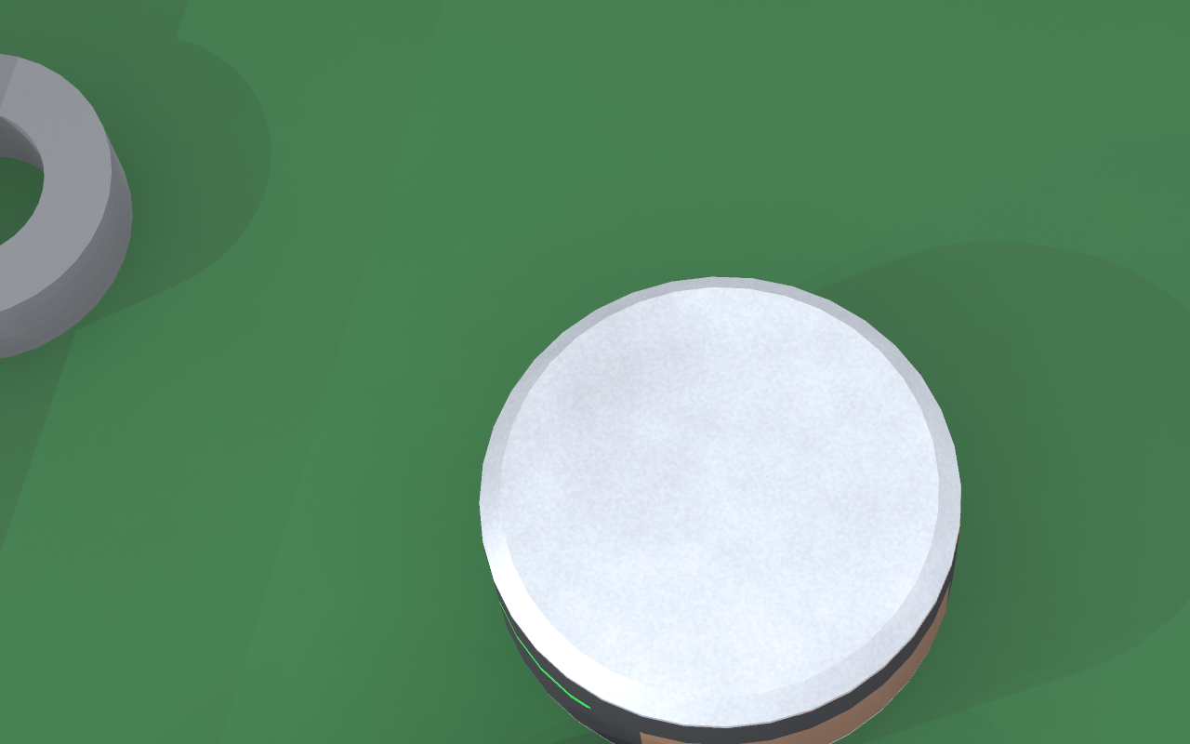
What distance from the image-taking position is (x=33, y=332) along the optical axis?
56.0 centimetres

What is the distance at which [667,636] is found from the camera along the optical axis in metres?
0.496

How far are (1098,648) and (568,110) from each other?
15.1 cm

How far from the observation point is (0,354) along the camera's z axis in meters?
0.563

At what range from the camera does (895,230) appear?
1.848 ft

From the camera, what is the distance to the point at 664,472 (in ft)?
1.668

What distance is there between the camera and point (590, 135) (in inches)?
22.68

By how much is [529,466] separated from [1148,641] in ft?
0.387

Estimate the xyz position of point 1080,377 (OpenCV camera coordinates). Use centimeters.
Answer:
(9.2, 0.1, 54.8)

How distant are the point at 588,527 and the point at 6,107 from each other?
0.151m

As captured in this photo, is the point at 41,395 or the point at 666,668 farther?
the point at 41,395

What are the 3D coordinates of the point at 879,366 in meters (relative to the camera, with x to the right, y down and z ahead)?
(0.051, -0.001, 0.514)

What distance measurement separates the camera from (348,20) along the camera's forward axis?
590 mm

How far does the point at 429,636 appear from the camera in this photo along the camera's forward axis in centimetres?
53.6

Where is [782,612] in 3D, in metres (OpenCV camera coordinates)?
(0.032, 0.041, 0.497)

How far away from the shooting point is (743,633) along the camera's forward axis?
0.496 meters

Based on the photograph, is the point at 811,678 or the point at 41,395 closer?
the point at 811,678

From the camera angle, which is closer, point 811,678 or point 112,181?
point 811,678

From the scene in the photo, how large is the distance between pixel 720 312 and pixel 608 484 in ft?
0.125

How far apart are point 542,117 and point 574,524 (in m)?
0.106
